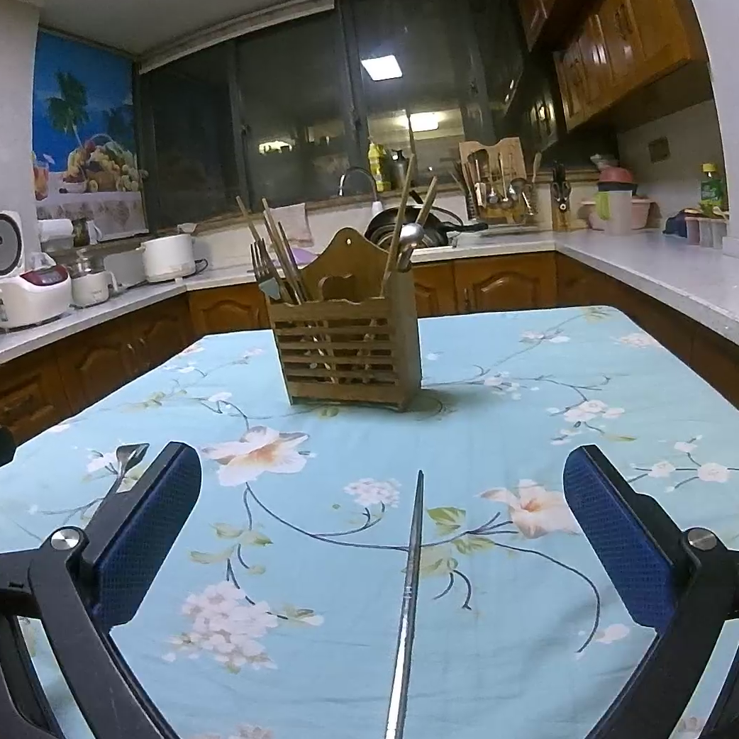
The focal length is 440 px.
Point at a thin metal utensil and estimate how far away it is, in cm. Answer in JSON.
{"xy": [411, 608], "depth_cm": 18.8}
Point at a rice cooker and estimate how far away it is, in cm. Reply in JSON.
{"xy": [167, 257], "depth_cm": 184.5}
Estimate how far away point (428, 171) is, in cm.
203.1
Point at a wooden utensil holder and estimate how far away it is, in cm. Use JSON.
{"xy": [340, 349], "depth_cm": 44.3}
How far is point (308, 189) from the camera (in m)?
2.180
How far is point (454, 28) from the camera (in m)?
1.865
